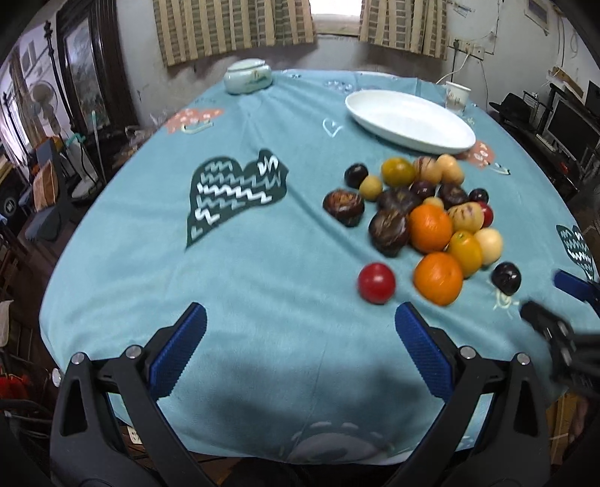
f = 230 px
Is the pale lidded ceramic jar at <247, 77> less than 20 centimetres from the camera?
No.

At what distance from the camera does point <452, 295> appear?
Roughly 14.7 centimetres from the viewpoint.

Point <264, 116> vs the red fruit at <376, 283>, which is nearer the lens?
The red fruit at <376, 283>.

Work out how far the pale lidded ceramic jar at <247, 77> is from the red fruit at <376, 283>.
approx 58.6 centimetres

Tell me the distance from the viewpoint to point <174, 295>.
Depth: 17.8 centimetres.

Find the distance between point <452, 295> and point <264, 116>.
Around 41.4 centimetres.

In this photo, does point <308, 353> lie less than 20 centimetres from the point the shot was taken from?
Yes.

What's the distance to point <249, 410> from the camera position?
Around 11.8 centimetres.

